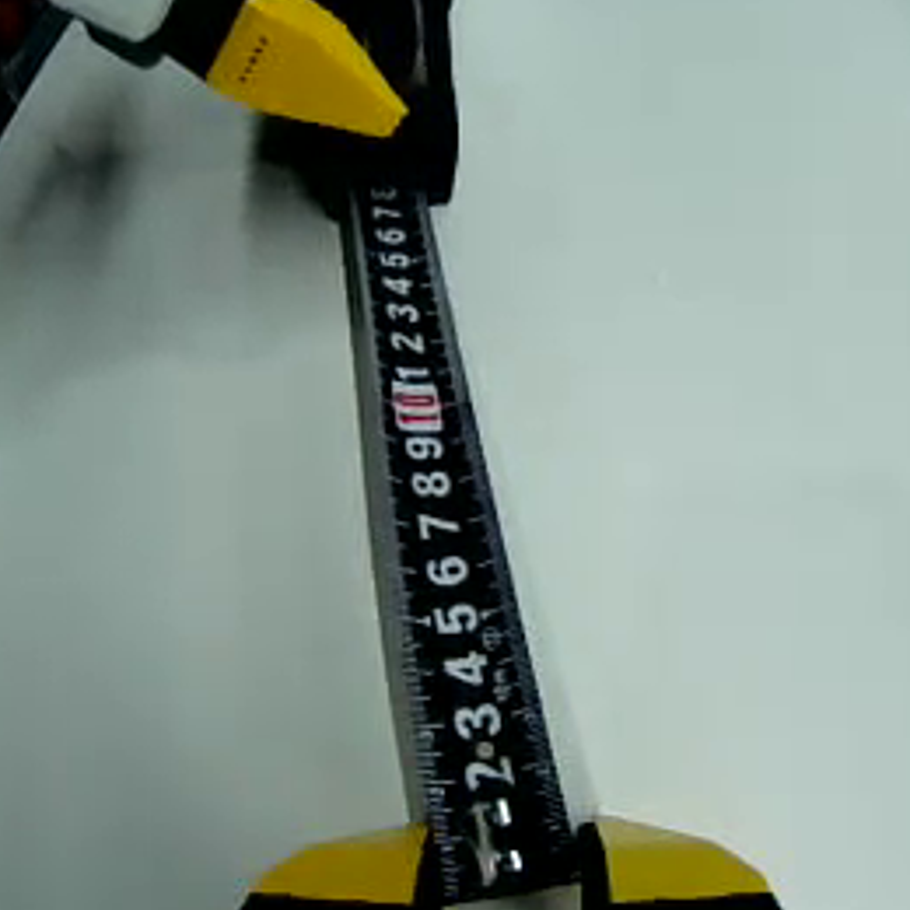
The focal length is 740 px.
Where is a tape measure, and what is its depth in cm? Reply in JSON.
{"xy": [463, 684], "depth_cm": 12.6}
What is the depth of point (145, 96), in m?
0.265
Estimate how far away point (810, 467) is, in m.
0.162
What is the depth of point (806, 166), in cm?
22.0
